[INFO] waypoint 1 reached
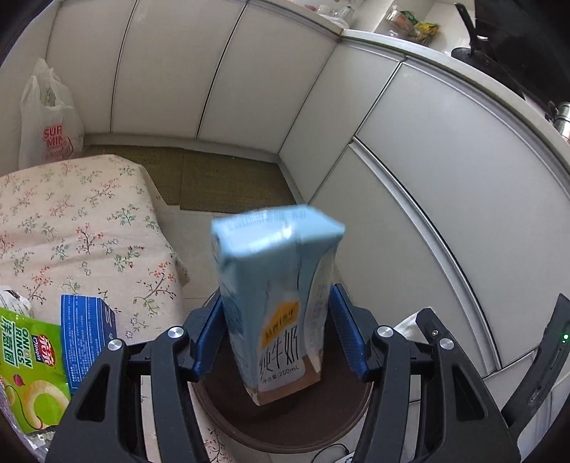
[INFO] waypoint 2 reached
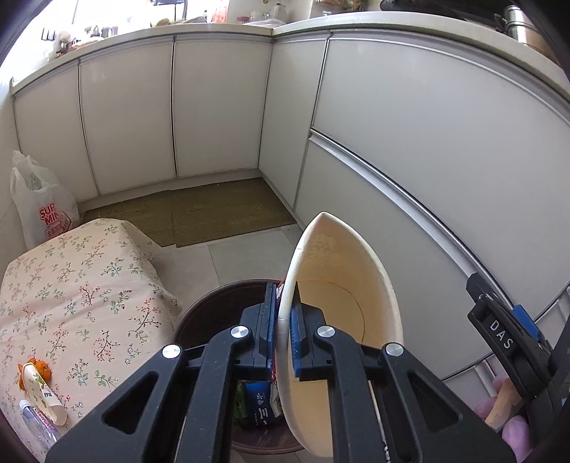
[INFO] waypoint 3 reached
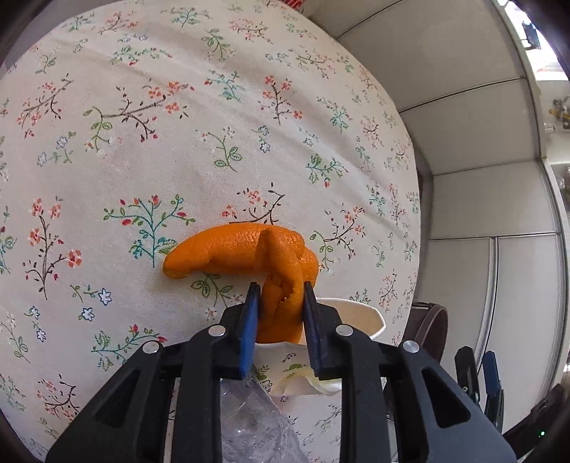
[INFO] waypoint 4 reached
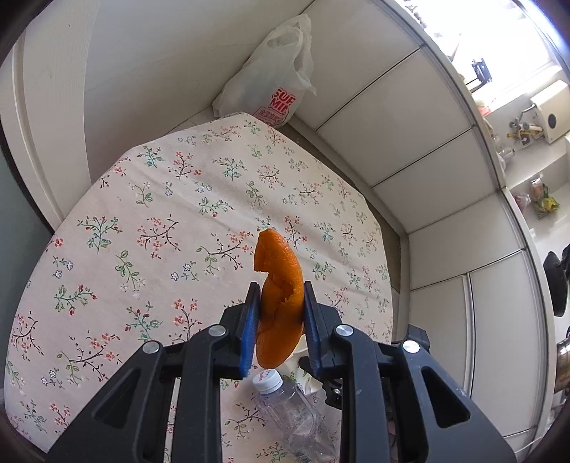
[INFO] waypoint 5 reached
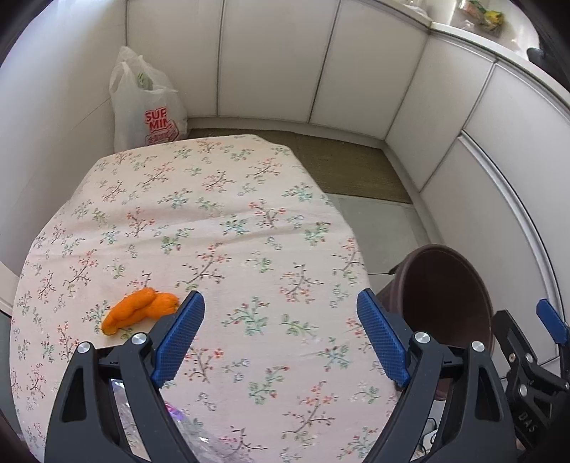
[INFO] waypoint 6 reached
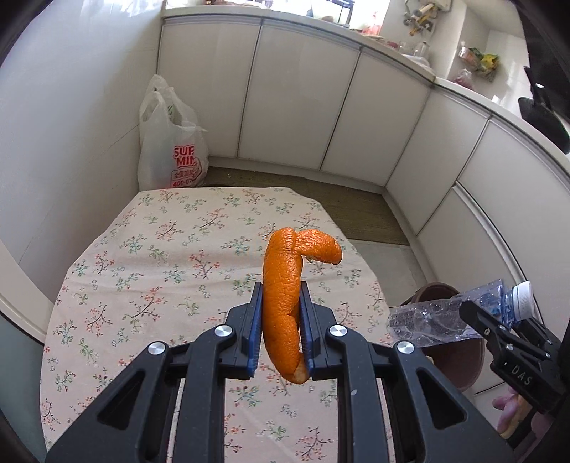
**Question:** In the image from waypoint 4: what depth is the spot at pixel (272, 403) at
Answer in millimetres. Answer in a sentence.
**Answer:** The image puts the spot at pixel (272, 403) at a depth of 198mm.

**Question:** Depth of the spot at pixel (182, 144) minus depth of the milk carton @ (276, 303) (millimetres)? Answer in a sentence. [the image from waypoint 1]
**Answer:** The depth of the spot at pixel (182, 144) minus the depth of the milk carton @ (276, 303) comes out to 760mm.

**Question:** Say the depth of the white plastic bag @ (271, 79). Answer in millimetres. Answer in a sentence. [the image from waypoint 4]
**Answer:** The image puts the white plastic bag @ (271, 79) at a depth of 581mm.

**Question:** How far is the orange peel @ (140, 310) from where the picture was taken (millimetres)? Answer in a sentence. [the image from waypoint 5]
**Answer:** From where the picture was taken, the orange peel @ (140, 310) is about 198mm away.

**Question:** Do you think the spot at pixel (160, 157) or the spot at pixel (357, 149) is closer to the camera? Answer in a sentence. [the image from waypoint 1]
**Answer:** Out of the spot at pixel (160, 157) and the spot at pixel (357, 149), closest to the camera is the spot at pixel (357, 149).

